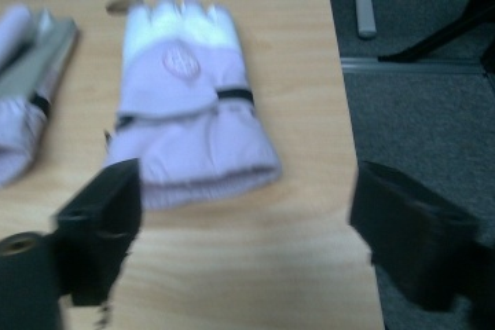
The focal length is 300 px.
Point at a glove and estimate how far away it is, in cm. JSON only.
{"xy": [190, 127], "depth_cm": 19.6}
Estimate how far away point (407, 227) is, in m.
0.071
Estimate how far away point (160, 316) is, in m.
0.158
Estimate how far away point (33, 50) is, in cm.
29.4
